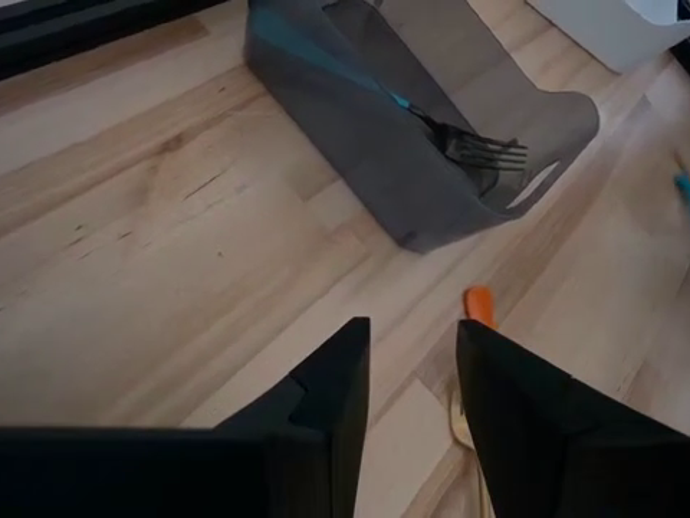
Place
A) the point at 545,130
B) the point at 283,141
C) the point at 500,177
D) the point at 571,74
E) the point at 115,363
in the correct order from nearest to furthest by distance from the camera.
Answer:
the point at 115,363
the point at 283,141
the point at 545,130
the point at 500,177
the point at 571,74

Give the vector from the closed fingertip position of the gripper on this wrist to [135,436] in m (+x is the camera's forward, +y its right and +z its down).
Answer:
(-0.071, -0.034, -0.006)

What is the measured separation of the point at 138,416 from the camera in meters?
0.21

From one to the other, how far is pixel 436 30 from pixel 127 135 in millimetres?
217

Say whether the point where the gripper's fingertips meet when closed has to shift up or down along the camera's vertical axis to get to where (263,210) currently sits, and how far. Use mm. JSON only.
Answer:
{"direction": "up", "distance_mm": 47}

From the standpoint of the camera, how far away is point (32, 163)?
22.6 centimetres

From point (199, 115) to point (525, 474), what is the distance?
0.25 m

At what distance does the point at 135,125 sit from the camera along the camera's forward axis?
0.25 m

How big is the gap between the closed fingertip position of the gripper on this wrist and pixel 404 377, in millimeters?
163

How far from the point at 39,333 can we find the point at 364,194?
17.7 centimetres

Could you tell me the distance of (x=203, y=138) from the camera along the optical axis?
26.3 cm

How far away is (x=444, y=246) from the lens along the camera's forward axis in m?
0.30

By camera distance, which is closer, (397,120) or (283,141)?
(397,120)

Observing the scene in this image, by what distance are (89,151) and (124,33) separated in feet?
0.24

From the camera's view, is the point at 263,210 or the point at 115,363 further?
the point at 263,210

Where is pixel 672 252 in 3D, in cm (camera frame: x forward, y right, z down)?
(40.1, 29.8, -0.6)

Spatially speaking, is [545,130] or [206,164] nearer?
[206,164]

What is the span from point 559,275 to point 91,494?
35.1 centimetres

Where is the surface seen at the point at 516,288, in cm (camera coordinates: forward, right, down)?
(31.7, 12.0, 2.1)

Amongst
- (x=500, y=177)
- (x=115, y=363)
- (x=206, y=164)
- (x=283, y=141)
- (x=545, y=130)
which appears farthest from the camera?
(x=500, y=177)

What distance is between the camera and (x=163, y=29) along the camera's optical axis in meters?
0.28

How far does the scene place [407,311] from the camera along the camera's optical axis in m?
0.28

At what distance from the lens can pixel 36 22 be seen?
0.755 feet

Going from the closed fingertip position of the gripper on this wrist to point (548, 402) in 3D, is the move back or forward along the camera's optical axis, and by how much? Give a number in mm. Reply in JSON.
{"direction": "back", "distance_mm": 44}

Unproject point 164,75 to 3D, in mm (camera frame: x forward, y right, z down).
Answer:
(266, -100, -102)

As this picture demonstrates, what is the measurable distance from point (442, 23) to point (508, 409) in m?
0.31

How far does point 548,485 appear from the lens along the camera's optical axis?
62mm
